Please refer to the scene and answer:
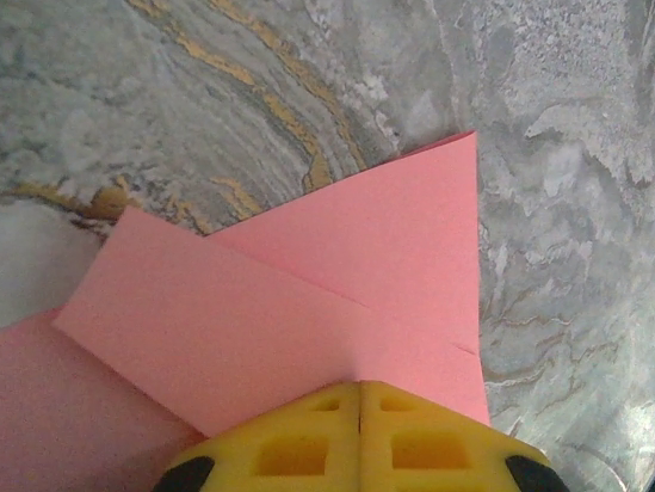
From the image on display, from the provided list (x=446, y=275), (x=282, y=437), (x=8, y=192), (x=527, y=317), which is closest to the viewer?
(x=8, y=192)

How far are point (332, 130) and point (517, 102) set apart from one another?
0.059 meters

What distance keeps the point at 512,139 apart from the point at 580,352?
115 mm

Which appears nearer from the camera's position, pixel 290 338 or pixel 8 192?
pixel 8 192

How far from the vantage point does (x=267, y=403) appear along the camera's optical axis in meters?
0.077

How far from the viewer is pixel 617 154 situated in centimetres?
16.2

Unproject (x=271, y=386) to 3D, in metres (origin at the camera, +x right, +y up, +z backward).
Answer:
(-0.009, -0.023, -0.077)

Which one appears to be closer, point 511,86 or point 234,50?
point 234,50

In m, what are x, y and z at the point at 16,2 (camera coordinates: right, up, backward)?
(-0.031, 0.024, -0.046)

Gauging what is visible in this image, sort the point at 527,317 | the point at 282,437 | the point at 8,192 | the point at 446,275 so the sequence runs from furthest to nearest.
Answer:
1. the point at 527,317
2. the point at 446,275
3. the point at 282,437
4. the point at 8,192

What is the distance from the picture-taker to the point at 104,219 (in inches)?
2.23

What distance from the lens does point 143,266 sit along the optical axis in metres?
0.059

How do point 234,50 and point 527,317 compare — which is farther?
point 527,317

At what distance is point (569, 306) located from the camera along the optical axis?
0.164m

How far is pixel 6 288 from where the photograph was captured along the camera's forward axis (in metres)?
0.052

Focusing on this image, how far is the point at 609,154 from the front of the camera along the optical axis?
15.6 centimetres

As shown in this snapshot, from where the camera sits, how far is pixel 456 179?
9.9cm

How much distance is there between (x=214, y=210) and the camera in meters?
0.066

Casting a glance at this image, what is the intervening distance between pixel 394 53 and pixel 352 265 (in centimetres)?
3.8

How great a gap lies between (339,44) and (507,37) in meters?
0.050

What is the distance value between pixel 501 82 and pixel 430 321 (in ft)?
0.186

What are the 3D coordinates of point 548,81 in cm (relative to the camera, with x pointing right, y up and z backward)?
(5.7, 4.3, -11.7)

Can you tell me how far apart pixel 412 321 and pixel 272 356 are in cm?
3.6
